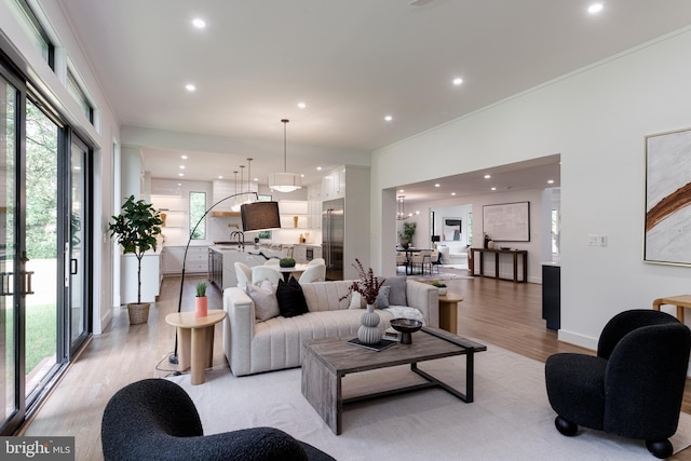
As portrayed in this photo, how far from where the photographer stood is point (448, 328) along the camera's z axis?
14.4 ft

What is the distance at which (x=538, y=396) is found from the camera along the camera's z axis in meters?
2.92

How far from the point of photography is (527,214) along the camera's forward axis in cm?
1021

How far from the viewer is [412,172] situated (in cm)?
693

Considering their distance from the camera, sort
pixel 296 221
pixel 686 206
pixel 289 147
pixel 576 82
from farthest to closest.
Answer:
pixel 296 221, pixel 289 147, pixel 576 82, pixel 686 206

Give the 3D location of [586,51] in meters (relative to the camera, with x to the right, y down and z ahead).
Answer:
(2.47, -1.83, 3.71)

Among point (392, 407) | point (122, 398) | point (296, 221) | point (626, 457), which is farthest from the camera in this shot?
point (296, 221)

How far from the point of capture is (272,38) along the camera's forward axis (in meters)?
3.46

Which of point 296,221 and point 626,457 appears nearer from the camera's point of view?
point 626,457

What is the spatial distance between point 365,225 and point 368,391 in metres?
5.43

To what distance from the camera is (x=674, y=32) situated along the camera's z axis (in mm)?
3363

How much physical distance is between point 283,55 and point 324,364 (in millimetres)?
3071

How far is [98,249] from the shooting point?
461cm

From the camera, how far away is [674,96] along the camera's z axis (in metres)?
3.41

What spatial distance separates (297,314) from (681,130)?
4063 mm

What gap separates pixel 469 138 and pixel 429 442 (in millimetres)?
4570

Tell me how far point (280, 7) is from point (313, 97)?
194 centimetres

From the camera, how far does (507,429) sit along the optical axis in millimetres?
2445

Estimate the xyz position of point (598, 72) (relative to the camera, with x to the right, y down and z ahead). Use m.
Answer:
(2.77, -1.73, 3.97)

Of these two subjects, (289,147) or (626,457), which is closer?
(626,457)

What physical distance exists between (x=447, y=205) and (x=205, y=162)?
8.77m

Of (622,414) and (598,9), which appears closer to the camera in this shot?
(622,414)

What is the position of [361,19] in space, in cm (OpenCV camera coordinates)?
(14, -184, 317)
